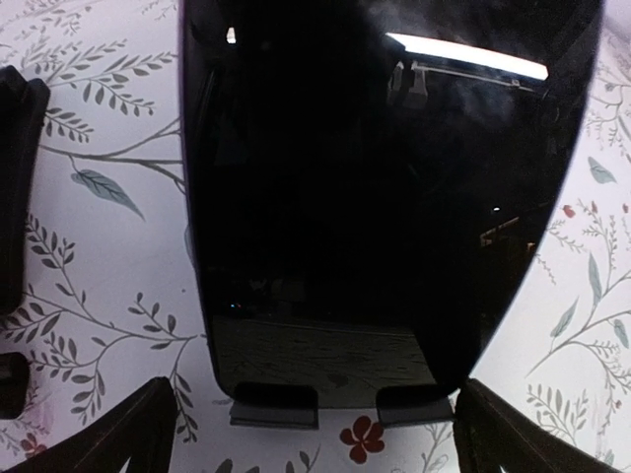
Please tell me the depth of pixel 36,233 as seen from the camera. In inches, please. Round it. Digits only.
4
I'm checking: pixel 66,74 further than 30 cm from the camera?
Nope
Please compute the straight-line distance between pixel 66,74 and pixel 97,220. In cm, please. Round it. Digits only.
9
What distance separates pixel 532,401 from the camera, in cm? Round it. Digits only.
11
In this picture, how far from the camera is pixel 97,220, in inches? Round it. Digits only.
4
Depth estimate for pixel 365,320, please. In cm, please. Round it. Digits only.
7
